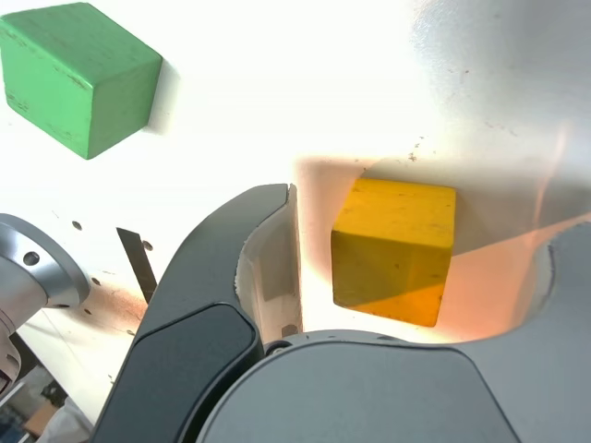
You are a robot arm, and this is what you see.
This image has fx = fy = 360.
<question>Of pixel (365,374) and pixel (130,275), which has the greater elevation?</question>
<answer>pixel (365,374)</answer>
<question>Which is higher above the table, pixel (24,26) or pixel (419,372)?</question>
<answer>pixel (419,372)</answer>
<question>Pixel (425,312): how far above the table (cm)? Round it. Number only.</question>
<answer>5</answer>
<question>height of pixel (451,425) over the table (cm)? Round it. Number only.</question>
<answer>11</answer>
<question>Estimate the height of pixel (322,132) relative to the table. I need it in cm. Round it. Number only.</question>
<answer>0</answer>
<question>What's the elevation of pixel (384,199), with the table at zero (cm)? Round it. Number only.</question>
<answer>2</answer>
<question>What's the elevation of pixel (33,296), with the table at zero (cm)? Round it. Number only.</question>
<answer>3</answer>
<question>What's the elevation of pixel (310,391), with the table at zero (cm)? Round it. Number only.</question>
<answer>11</answer>
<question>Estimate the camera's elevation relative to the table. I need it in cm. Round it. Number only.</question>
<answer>13</answer>
